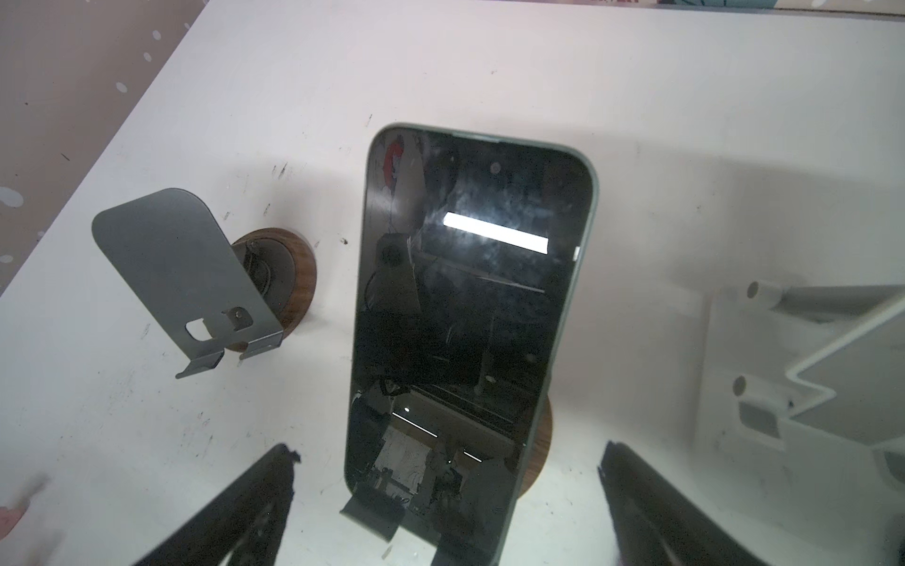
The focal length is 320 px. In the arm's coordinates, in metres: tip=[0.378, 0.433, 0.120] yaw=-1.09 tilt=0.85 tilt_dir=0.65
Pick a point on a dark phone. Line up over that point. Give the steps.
Dark phone: at (470, 319)
Spot straight below the gripper: (458, 450)
Offset right in the picture: about 0.008 m
Offset up in the picture: about 0.037 m
Picture right, in the arm's axes = (cos(yaw), sin(yaw)) = (cos(-1.09), sin(-1.09)) = (0.462, -0.887)
Picture up, in the arm's axes = (-sin(yaw), cos(yaw)) = (0.887, 0.462)
Move = offset right * picture right + offset up * picture up = 0.008 * (0.462, -0.887) + 0.037 * (0.887, 0.462) = (0.037, 0.010) m
Goal = tip + move = (0.378, 0.433) + (0.037, 0.010) = (0.415, 0.443) m
Length of the move = sqrt(0.037^2 + 0.010^2) = 0.038 m
Lined up already (within 0.02 m)? 0.038 >= 0.02, so no
